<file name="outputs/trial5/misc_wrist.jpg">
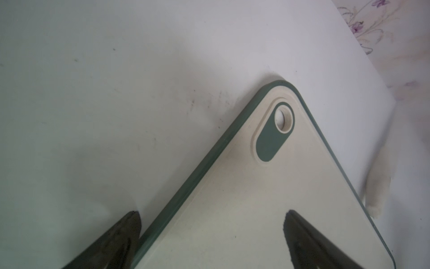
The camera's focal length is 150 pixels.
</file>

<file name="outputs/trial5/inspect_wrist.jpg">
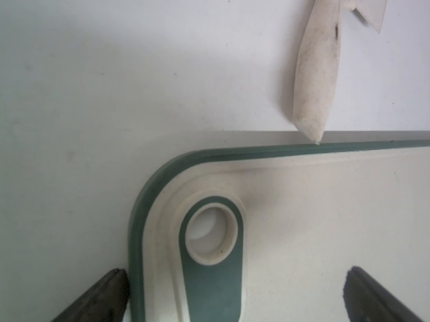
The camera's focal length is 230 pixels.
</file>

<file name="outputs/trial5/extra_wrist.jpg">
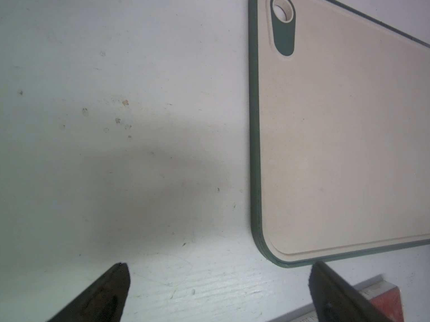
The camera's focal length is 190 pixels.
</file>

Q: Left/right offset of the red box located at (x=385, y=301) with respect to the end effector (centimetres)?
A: 17.8 cm right.
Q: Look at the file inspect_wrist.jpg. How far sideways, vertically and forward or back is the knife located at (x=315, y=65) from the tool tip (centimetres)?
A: 4.6 cm right, 6.9 cm up and 8.0 cm forward.
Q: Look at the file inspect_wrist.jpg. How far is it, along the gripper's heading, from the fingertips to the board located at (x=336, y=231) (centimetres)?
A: Roughly 4.4 cm.
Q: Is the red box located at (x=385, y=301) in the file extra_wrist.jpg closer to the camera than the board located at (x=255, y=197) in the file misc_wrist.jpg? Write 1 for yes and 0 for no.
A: 0
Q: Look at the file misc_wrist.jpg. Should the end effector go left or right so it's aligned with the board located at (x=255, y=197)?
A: Right.
